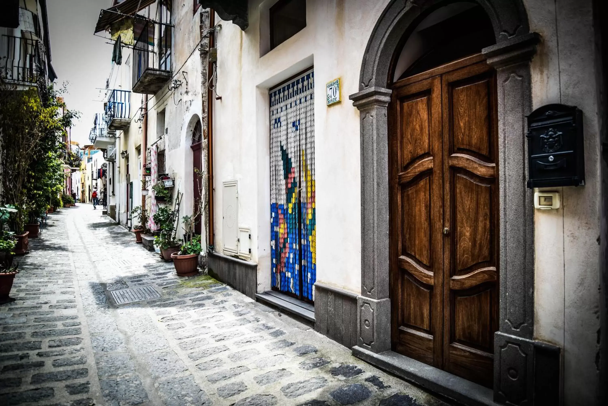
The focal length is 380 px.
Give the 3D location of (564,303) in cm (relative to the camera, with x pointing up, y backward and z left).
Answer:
(-62, -235, -161)

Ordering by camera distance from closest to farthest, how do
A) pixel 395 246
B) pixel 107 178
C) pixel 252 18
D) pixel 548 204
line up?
pixel 548 204 < pixel 395 246 < pixel 252 18 < pixel 107 178

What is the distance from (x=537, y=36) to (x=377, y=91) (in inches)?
56.6

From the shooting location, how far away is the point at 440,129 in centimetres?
330

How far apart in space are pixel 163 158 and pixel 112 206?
12185 mm

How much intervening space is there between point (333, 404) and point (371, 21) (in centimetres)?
348

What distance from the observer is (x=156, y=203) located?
10.6 m

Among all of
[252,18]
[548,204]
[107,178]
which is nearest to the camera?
[548,204]

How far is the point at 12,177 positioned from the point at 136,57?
18.1ft

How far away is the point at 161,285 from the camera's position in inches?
274

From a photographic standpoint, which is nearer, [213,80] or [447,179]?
[447,179]

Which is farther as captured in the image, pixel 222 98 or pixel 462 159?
pixel 222 98

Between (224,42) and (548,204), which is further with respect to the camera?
(224,42)

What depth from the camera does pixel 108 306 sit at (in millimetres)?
5609

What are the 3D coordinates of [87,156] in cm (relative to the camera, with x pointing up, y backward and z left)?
(733, -6050, 3437)

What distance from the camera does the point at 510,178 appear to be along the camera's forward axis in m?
2.61

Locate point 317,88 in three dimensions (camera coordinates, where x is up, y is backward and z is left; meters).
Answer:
(1.35, -4.50, -0.16)

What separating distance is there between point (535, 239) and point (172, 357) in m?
3.42

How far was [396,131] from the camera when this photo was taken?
3729mm

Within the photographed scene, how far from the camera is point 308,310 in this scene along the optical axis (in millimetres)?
4914

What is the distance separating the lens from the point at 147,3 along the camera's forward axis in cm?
1077

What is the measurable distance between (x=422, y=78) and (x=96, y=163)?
53.0 meters

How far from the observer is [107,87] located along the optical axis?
890 inches
